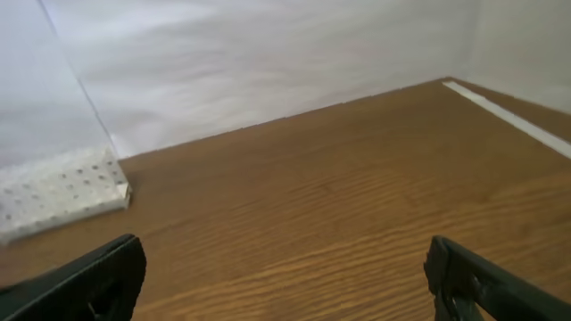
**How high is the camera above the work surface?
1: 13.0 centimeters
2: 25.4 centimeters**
2

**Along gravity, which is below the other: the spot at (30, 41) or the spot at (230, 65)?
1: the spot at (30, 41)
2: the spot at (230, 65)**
2

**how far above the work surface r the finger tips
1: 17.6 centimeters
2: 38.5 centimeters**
1

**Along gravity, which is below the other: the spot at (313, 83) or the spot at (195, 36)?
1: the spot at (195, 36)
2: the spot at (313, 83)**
2

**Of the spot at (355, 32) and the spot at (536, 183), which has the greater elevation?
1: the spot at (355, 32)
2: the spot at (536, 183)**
1

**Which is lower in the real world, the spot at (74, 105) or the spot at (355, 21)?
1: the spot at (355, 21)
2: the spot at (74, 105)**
2

